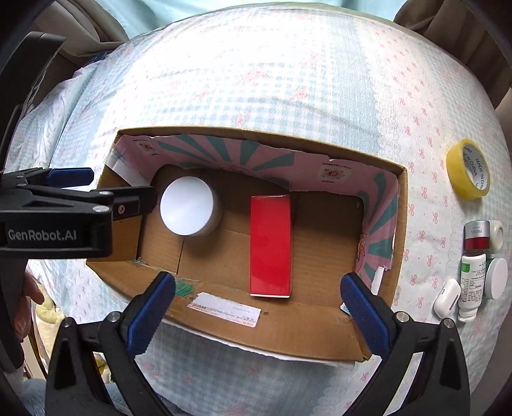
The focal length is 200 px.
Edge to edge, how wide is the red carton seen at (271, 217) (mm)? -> 41 mm
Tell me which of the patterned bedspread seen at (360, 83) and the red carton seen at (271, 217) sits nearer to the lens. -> The red carton
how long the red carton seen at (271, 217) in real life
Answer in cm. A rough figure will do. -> 10 cm
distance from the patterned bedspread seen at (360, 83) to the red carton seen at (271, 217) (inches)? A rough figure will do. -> 11 in
